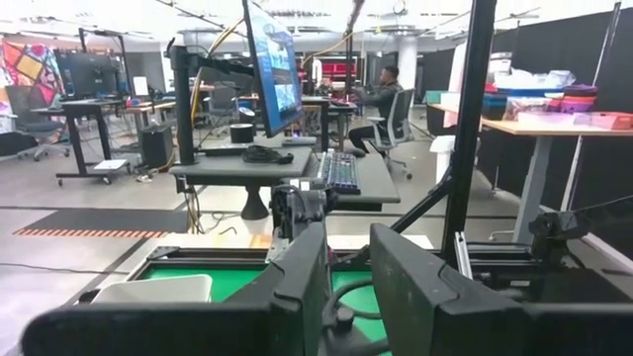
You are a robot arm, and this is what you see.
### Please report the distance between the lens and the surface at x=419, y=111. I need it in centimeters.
about 579.3 centimeters

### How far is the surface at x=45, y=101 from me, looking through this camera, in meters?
about 4.721 meters

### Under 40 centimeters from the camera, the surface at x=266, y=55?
no

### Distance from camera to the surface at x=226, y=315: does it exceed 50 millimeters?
no

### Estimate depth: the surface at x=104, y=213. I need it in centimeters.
about 303.2 centimeters

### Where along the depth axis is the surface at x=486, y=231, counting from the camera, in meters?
about 2.707 meters

